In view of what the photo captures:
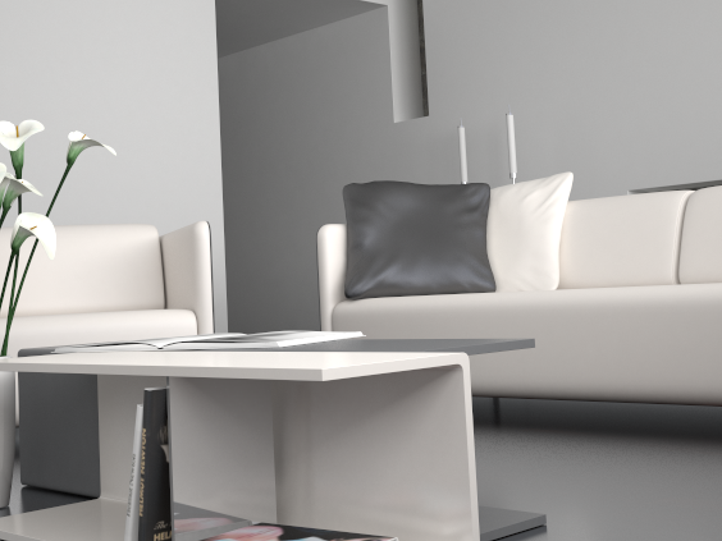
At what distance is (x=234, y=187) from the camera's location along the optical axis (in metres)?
8.52

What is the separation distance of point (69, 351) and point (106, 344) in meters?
0.08

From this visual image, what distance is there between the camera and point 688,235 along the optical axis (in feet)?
12.3

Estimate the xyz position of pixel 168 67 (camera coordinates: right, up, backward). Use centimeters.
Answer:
(-105, 111, -608)

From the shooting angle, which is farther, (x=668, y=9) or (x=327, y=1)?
(x=327, y=1)

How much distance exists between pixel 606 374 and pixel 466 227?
3.33 feet

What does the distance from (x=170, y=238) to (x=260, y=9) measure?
3605 mm

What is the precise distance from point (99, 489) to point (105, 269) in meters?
1.74

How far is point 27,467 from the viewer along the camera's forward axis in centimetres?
261

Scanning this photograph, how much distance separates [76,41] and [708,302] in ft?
12.4

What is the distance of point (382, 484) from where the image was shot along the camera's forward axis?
5.82ft

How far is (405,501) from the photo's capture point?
5.71 feet

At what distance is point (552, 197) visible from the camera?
13.5ft

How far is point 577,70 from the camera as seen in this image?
6.23 m

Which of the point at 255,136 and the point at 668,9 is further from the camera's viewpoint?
the point at 255,136

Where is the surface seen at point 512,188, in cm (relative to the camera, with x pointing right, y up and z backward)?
(57, 31, -424)

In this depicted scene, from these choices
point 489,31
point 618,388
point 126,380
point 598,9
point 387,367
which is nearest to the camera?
point 387,367

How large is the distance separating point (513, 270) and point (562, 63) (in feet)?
8.52

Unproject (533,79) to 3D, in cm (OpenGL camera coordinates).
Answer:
(99, 110, -645)

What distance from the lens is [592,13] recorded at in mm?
6145

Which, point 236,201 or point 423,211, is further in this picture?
point 236,201

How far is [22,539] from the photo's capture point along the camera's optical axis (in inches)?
78.3

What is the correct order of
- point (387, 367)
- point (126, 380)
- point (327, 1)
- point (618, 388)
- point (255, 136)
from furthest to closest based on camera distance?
point (255, 136) > point (327, 1) > point (618, 388) > point (126, 380) > point (387, 367)
